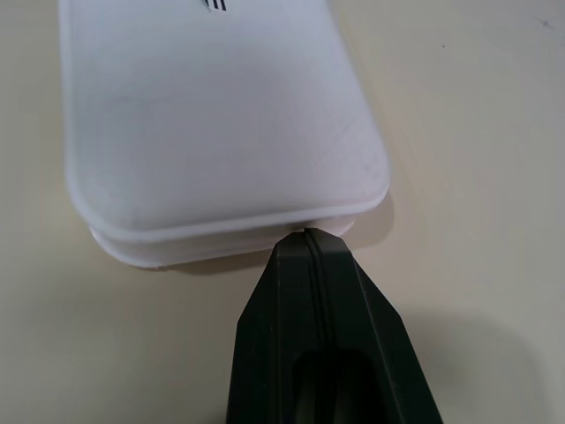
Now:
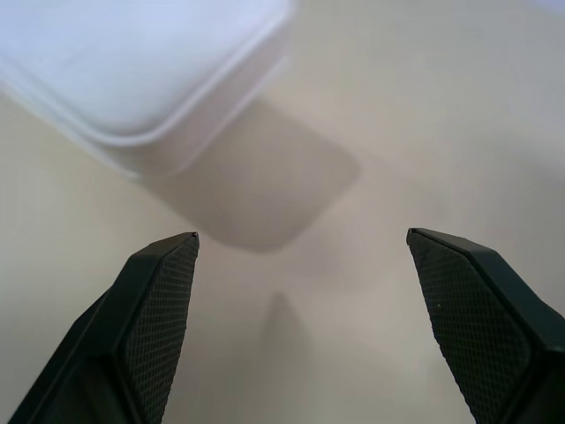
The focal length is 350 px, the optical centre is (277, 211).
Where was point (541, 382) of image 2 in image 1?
on the gripper
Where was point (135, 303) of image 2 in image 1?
on the gripper
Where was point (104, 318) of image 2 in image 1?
on the gripper
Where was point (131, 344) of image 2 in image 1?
on the gripper
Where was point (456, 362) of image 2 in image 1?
on the gripper
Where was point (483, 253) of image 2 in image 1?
on the gripper
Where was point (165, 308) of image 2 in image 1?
on the gripper
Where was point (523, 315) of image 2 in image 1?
on the gripper
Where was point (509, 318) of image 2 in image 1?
on the gripper
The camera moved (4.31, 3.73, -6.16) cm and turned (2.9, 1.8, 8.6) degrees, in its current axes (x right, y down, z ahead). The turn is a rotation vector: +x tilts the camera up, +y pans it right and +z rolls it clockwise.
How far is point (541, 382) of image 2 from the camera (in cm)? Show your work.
Same point in image 1: it moves with the camera, so can't triangulate
Estimated depth: about 5.6 cm
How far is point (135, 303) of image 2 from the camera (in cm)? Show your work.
Same point in image 1: it moves with the camera, so can't triangulate
Estimated depth: about 6.2 cm
